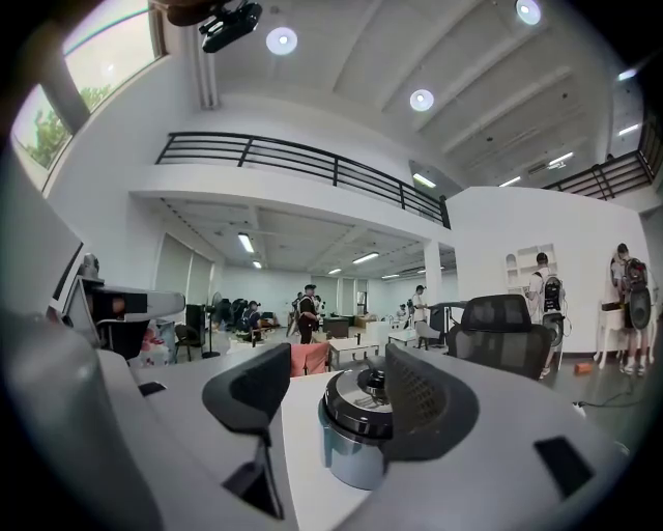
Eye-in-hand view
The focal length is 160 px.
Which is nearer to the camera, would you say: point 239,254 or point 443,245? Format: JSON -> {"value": "point 443,245"}
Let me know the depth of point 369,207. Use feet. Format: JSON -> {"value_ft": 8.4}
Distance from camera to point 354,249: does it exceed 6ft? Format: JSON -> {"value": true}
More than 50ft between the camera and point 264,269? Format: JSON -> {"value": false}
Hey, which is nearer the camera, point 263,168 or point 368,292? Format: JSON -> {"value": "point 263,168"}
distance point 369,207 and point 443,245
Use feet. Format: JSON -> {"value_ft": 7.3}
